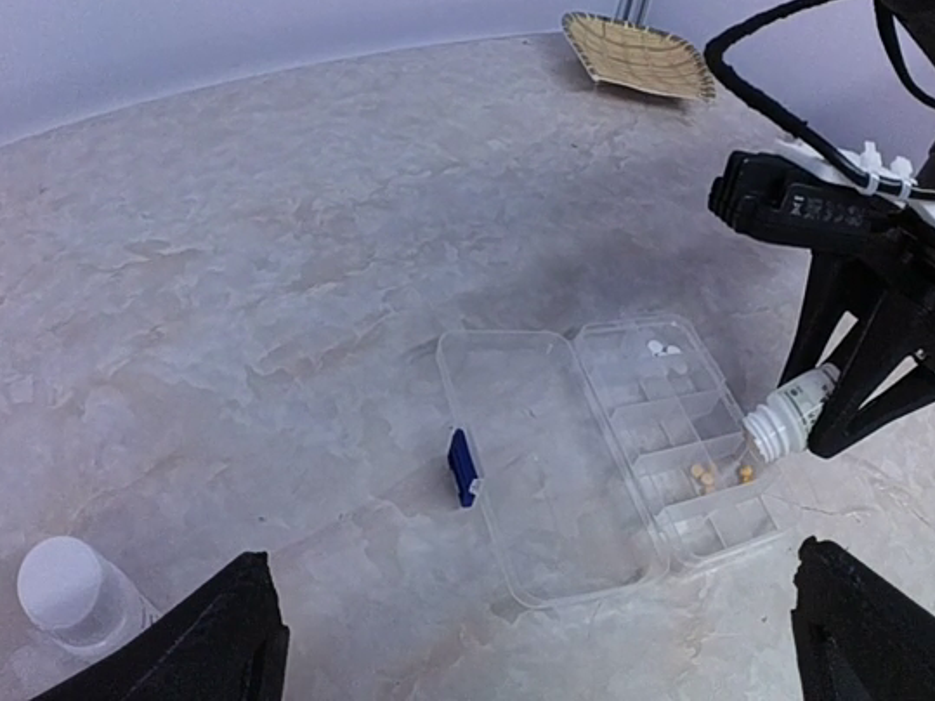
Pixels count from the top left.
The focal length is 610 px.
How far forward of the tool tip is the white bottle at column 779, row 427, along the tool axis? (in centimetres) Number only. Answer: 12.0
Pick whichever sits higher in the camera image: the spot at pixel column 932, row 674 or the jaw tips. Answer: the jaw tips
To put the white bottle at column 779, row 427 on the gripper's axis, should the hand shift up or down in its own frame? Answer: down
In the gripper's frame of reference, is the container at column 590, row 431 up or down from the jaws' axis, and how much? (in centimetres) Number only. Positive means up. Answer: -9.2
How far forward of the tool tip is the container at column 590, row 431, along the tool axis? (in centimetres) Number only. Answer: 15.3
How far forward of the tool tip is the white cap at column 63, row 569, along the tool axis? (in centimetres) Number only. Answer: 1.2
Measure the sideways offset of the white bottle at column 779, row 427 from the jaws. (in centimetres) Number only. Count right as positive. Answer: 10.2
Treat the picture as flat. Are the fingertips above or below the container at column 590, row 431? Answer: below
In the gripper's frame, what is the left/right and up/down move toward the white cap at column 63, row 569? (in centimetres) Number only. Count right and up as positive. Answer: -12.8, -3.5
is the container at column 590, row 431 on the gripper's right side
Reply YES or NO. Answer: YES
